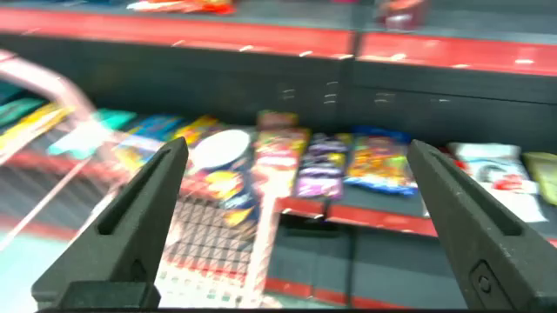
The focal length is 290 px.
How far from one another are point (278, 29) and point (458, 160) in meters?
0.603

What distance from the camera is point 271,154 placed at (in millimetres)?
774

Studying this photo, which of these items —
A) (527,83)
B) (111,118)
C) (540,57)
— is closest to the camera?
(540,57)

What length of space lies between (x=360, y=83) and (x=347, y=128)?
0.510ft

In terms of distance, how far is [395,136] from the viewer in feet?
2.712

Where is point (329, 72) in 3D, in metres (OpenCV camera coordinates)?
(0.138, -0.250, 0.777)

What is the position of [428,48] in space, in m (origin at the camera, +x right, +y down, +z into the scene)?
(0.216, -0.167, 0.406)

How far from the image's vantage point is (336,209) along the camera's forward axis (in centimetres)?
70.0

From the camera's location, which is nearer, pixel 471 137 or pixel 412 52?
pixel 412 52

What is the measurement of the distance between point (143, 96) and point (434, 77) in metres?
0.900

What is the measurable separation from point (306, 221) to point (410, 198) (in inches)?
17.96

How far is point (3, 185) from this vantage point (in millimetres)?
1243

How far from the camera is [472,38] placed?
1.282 feet

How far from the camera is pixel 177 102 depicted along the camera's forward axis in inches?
37.25

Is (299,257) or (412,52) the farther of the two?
(299,257)

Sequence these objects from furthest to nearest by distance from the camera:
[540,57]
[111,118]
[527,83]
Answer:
[111,118] > [527,83] > [540,57]

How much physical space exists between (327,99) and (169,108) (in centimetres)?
54.0

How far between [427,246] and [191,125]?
3.076ft

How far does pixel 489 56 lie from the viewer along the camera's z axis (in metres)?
0.395

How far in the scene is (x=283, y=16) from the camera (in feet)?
1.564

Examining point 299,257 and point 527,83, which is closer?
point 527,83

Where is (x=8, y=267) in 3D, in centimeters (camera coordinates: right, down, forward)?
(-108.1, 41.3, 111.8)

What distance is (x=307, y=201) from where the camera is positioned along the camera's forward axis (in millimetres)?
706
